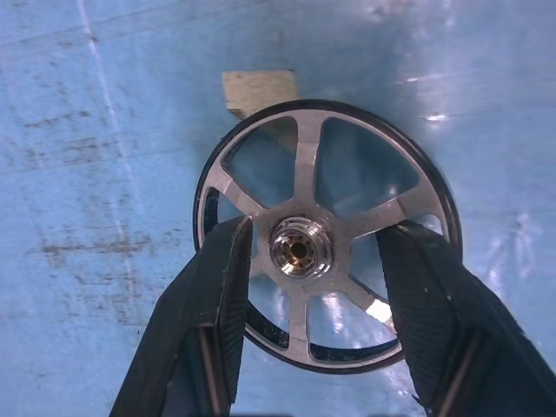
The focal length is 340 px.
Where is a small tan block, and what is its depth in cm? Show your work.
Position in the image: (258, 89)
Endpoints: (224, 95), (297, 93)
Size in pixels = √((297 − 224)² + (95 − 93)²) = 73 px
Physical size ≈ 2.5 cm
Depth = focal length × physical size / size in pixels = 340 × 2.5 / 73 = 11.6 cm
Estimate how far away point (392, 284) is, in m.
0.092
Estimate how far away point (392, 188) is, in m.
0.121
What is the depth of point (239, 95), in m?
0.115
